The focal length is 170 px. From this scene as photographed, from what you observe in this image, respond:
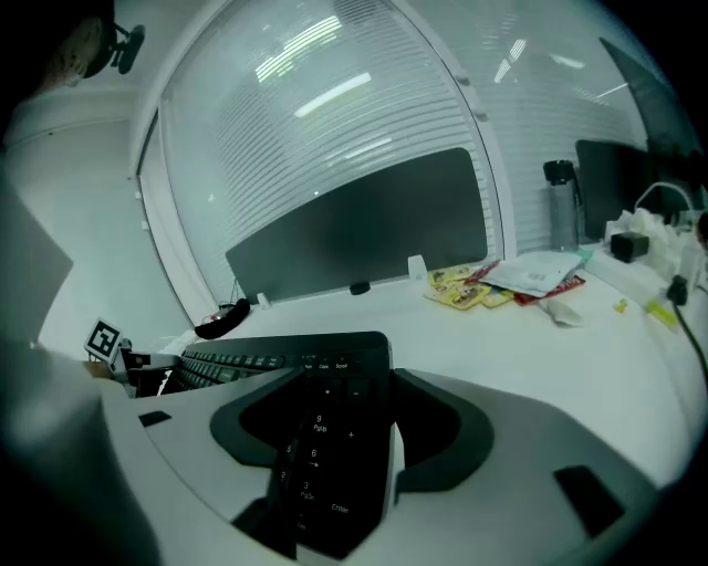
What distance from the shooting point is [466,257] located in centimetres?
31.7

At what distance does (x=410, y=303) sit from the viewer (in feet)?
0.960

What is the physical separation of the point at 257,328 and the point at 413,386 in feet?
1.595

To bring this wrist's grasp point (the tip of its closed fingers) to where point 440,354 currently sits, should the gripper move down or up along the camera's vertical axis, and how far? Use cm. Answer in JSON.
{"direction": "down", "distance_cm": 2.8}

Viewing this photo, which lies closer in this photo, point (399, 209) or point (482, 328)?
point (482, 328)

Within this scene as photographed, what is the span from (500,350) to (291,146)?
0.582 m

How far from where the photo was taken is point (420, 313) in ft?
0.841

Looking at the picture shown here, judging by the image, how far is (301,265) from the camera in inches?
18.13

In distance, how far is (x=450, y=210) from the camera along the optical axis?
289 millimetres

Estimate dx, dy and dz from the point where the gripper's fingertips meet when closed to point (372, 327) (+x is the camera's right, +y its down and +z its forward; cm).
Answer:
(4.1, 1.7, 16.7)

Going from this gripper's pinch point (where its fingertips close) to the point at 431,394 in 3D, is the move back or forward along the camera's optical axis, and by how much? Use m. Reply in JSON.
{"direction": "back", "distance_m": 0.042}

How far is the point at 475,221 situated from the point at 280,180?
1.610 feet

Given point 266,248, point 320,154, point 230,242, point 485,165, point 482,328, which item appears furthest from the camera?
point 230,242

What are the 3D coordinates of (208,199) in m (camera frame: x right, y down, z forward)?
(-0.580, -0.350, 0.510)

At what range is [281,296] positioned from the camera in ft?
1.791

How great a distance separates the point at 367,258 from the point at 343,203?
136mm

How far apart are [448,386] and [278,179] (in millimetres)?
544

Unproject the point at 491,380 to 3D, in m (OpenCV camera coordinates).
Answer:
(0.135, 0.092, 0.121)

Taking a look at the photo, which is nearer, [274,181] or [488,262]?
[488,262]

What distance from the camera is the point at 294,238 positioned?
0.427 meters

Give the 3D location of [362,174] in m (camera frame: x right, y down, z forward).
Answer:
(0.023, -0.251, 0.336)

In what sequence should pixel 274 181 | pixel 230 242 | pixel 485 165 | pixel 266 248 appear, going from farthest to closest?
pixel 230 242
pixel 266 248
pixel 274 181
pixel 485 165

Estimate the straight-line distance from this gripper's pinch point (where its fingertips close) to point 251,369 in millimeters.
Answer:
70

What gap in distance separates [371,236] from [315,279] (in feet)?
0.654

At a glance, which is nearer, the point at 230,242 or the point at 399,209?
the point at 399,209

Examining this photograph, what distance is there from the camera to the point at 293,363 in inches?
4.23

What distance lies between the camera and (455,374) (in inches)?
5.75
